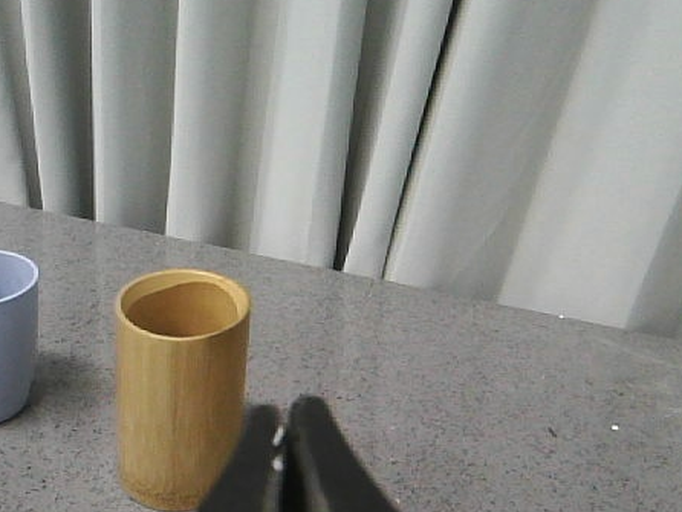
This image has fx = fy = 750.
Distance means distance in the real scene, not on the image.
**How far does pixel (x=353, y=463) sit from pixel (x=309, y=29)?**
About 64.0 centimetres

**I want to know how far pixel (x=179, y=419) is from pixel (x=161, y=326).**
About 6.9 centimetres

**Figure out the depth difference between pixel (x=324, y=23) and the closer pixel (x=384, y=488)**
About 17.0 centimetres

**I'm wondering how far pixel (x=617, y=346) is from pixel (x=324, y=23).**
About 39.6 centimetres

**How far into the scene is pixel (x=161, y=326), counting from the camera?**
About 47.6 centimetres

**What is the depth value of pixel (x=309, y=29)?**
About 68.8 centimetres

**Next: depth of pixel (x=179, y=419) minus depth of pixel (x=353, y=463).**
About 34.0 centimetres

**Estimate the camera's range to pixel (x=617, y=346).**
About 71.6 centimetres

